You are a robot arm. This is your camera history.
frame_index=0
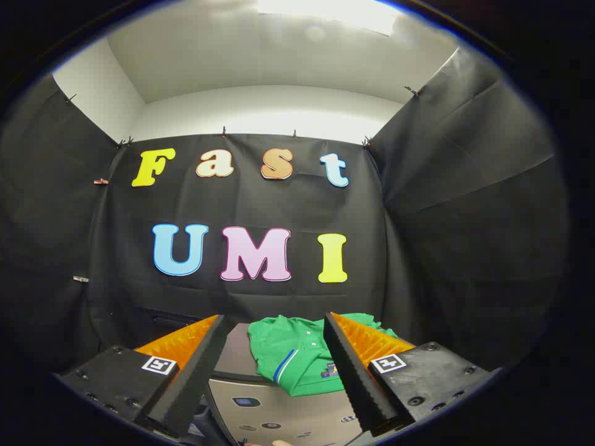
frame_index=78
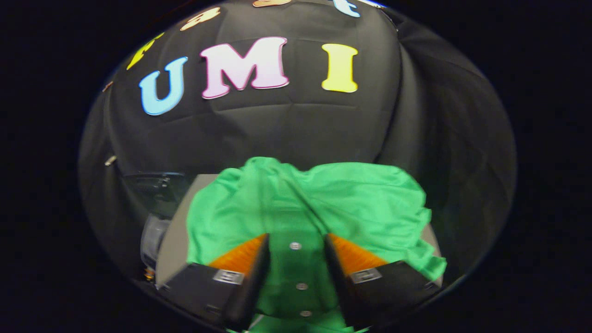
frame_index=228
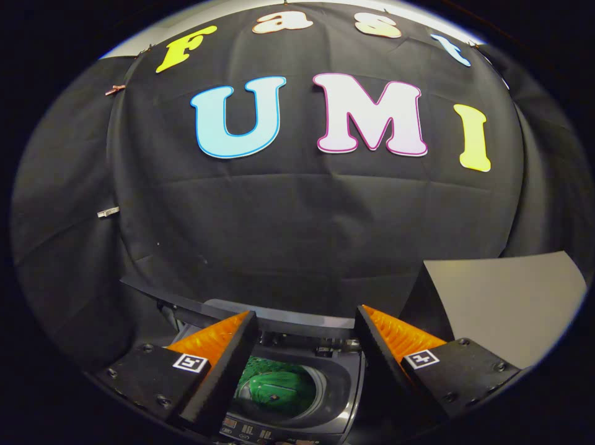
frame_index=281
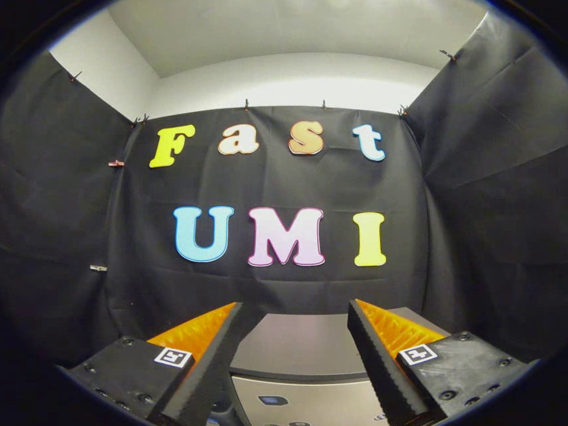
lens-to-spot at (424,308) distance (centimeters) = 78
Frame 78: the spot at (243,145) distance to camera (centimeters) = 63
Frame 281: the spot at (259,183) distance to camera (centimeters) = 105
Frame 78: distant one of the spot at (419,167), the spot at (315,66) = spot at (419,167)
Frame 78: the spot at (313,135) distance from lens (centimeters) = 65
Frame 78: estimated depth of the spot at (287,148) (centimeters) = 67
